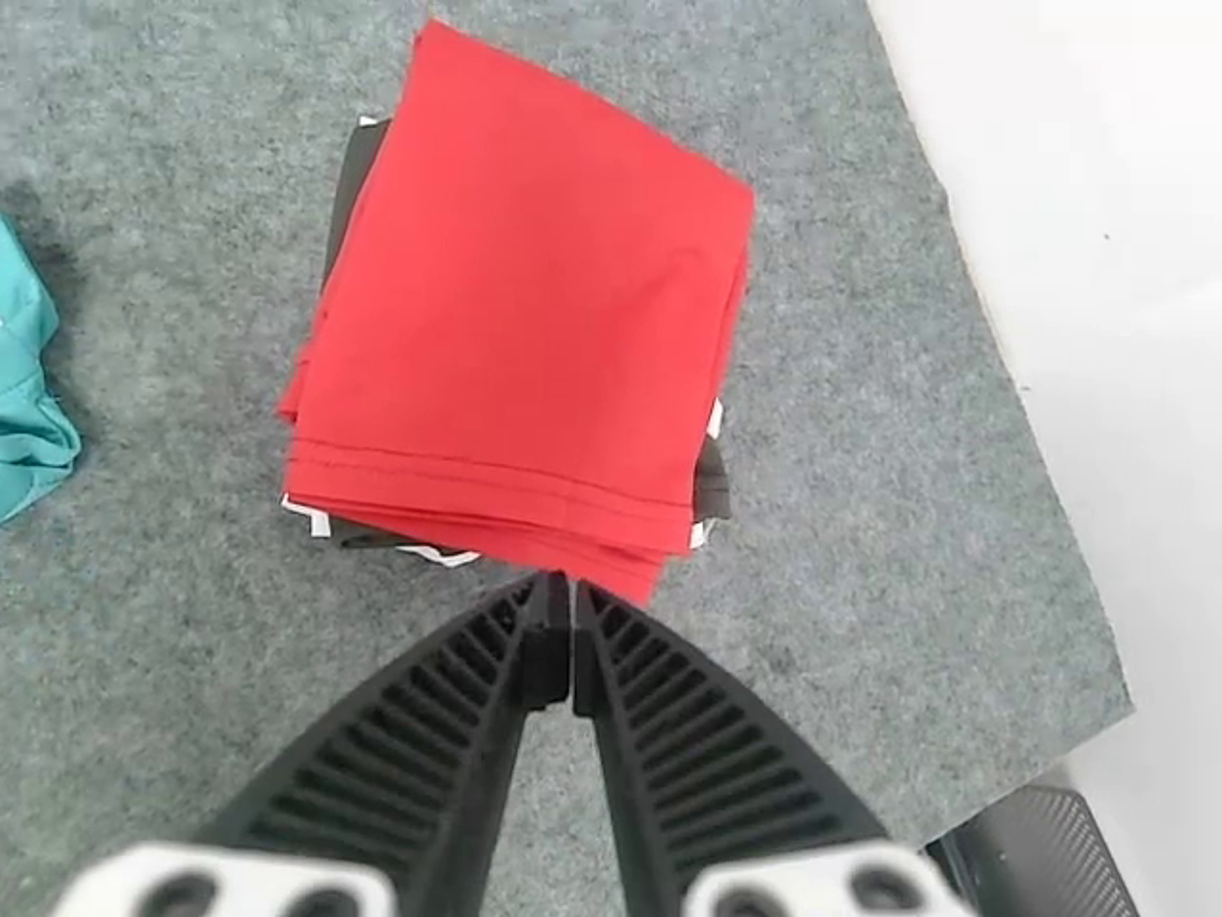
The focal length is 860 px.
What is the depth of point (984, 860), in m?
1.026
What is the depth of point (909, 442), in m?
0.435
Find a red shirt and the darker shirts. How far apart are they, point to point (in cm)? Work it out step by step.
Red shirt: pixel (527, 362), depth: about 29.6 cm
Darker shirts: pixel (356, 211), depth: about 29.2 cm
Difference in the image plane: about 7.6 cm
Depth difference = 29.6 - 29.2 = 0.4 cm
Straight-line distance = sqrt(difference in the image plane^2 + depth difference^2) = sqrt(7.6^2 + 0.4^2) = 7.6 cm
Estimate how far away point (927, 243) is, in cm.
46.6
